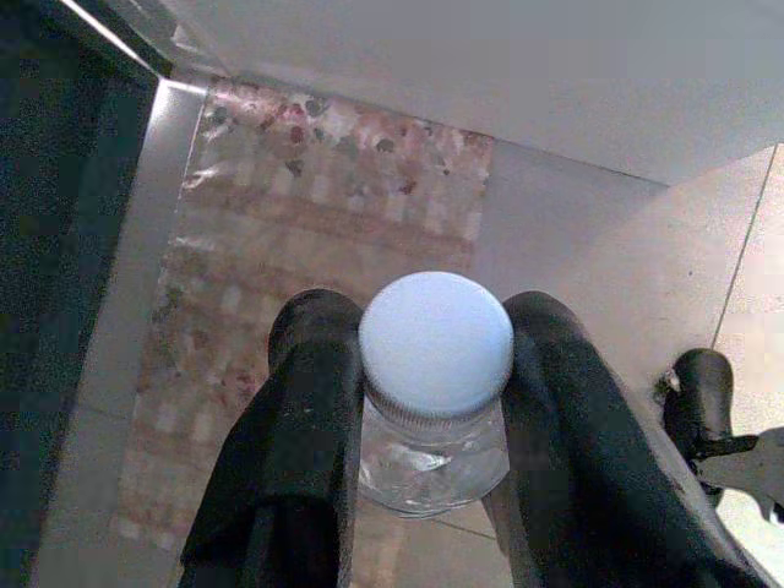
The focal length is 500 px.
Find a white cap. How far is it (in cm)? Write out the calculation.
Location: (434, 330)
Edges: (360, 345), (512, 345)
Span in the image = 512 − 360 = 152 px
True span ≈ 2.5 cm
Distance = focal length × true span ÷ span in the image = 500 × 2.5 ÷ 152 = 8.2 cm
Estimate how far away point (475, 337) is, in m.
0.083
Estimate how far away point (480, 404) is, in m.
0.080
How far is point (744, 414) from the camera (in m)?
0.616
